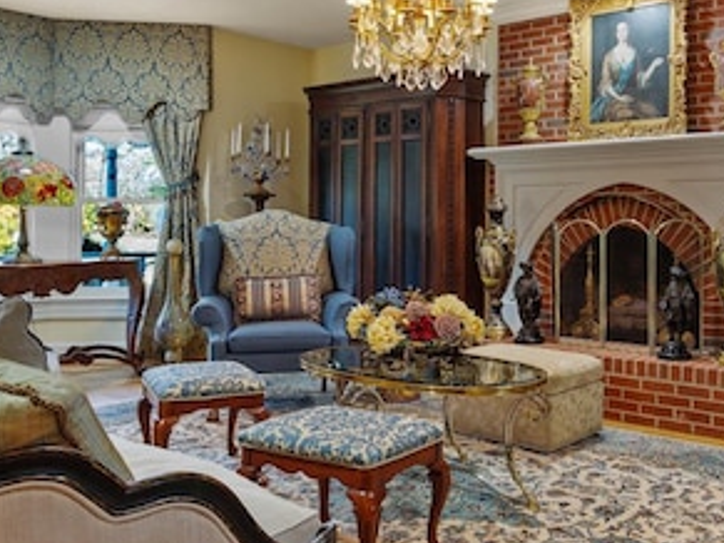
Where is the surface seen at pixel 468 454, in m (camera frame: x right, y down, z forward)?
(0.49, 0.82, 3.58)

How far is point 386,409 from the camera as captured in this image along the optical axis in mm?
4378

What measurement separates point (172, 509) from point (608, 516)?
211 cm

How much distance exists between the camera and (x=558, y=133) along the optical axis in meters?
4.99

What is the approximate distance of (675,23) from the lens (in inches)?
172

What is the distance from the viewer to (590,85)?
4.76m

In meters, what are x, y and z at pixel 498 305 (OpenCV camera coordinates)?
(0.92, 0.22, 5.22)

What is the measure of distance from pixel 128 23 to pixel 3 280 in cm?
215

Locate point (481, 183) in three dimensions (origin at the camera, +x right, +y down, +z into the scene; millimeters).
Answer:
(849, -617, 5465)

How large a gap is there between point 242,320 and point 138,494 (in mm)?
3795

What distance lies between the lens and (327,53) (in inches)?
260

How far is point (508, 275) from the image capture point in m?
5.02

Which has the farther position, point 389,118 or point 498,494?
point 389,118

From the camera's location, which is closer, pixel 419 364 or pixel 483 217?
pixel 419 364

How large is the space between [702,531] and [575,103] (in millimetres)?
2903

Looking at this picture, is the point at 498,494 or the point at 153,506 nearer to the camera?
the point at 153,506

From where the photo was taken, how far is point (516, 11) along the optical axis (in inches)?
203

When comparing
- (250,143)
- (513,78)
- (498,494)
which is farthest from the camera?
(250,143)

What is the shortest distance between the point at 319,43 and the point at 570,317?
10.2ft

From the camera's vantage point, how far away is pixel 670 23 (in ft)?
14.4

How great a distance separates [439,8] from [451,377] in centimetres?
145

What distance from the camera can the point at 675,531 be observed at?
2679 millimetres

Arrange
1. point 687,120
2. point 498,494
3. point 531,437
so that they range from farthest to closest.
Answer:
point 687,120, point 531,437, point 498,494
